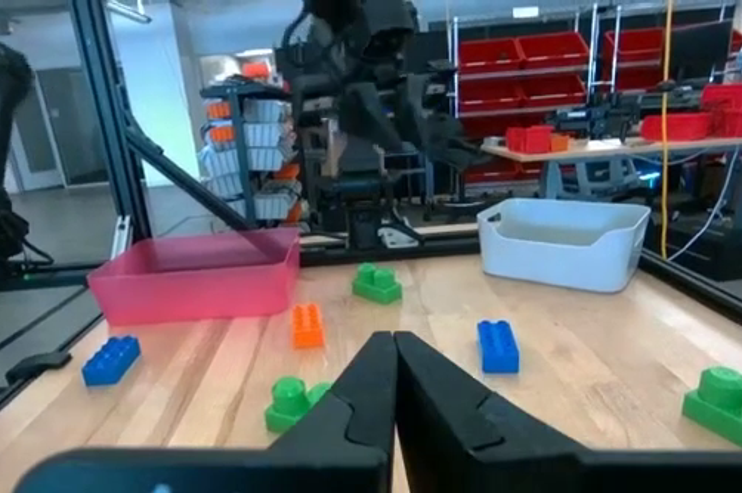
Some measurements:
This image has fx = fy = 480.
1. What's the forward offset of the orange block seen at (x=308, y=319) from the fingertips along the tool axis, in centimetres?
Approx. 37.5 cm
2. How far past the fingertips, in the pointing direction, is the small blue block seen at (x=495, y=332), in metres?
Approx. 0.311 m
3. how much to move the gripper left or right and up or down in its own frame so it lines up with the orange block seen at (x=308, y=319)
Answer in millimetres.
Left by 52 mm and down by 182 mm
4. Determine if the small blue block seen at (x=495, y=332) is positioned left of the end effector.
No
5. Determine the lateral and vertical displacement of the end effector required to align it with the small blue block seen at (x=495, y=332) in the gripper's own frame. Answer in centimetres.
Right by 13.3 cm and down by 16.4 cm
